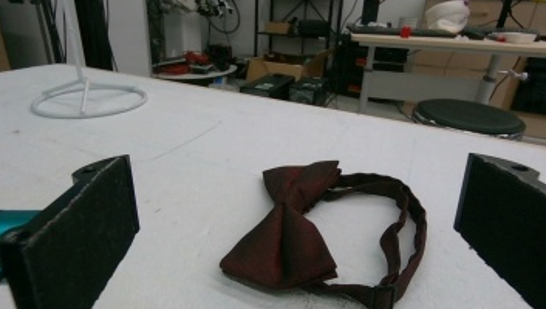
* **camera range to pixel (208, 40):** 337.0 cm
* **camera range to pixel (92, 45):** 117.6 cm
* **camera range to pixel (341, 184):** 25.5 cm
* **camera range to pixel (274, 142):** 33.4 cm
